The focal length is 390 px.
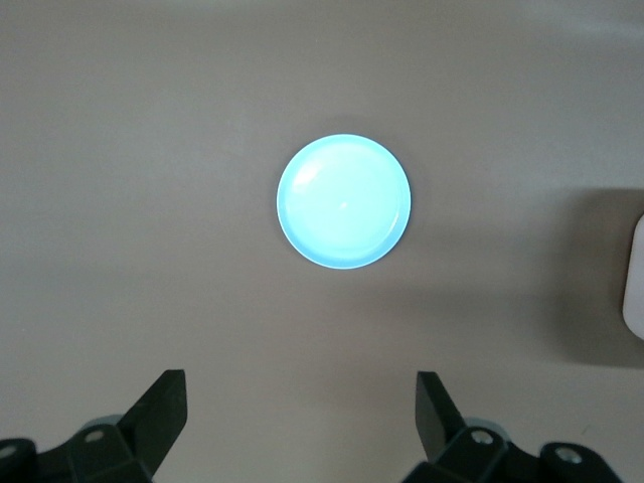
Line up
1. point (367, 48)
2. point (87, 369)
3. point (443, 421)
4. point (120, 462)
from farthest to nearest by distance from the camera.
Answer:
point (87, 369) > point (367, 48) > point (443, 421) > point (120, 462)

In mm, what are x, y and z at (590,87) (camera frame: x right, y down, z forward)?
(360, -216, 525)

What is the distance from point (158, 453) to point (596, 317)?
2.059 ft

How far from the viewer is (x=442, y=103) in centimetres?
53.8

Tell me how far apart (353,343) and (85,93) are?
540mm

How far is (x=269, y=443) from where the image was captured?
615mm

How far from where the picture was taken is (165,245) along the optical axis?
584 mm

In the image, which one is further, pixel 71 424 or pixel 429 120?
pixel 71 424

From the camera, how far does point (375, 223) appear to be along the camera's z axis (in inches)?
21.99

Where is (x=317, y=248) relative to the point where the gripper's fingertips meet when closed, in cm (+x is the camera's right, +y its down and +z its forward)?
(-0.1, -5.9, 40.1)

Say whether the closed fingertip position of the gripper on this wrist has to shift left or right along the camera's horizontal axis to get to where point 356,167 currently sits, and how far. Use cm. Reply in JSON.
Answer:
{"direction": "right", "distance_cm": 5.5}

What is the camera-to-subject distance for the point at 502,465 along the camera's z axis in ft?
0.317

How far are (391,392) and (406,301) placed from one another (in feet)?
0.476

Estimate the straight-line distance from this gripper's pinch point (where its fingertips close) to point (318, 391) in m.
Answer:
0.466

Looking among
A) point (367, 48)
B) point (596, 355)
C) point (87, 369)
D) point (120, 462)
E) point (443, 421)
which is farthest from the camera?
point (87, 369)

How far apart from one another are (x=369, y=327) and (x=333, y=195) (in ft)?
0.665

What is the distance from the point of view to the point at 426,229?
561 mm

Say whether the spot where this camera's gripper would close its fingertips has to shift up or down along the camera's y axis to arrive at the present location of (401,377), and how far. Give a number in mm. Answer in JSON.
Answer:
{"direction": "down", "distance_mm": 138}

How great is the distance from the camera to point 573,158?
0.538 m

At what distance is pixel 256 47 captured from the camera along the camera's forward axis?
0.542m

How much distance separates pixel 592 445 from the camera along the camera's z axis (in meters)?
0.588

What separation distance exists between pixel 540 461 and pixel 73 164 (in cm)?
66.6

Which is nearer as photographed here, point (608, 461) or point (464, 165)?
point (464, 165)

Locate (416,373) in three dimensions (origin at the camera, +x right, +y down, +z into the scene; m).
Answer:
(0.137, 0.194, 0.588)

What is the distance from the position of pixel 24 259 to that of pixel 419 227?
1.980 feet

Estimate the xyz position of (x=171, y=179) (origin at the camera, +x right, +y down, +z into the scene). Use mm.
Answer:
(-226, -97, 571)
